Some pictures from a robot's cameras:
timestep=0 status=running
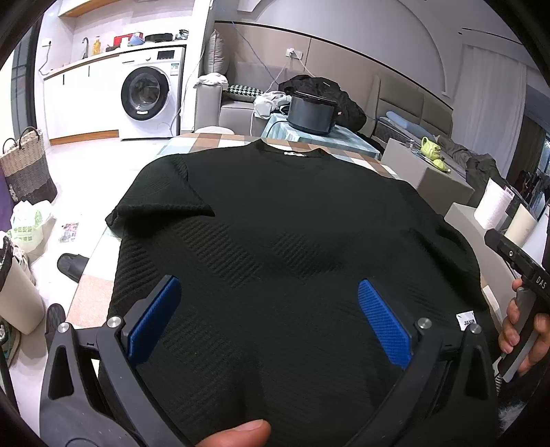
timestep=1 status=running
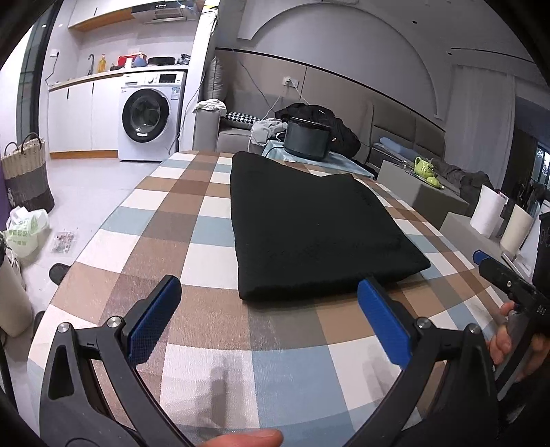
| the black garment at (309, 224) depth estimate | 28.6cm |
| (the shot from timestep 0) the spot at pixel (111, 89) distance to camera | 143.1cm |
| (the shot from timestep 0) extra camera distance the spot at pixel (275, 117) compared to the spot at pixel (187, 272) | 124.6cm |
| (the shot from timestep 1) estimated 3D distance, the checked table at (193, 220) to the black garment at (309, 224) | 16.1cm |
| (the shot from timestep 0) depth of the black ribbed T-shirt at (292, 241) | 27.8cm |
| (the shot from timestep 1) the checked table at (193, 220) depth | 28.0cm |
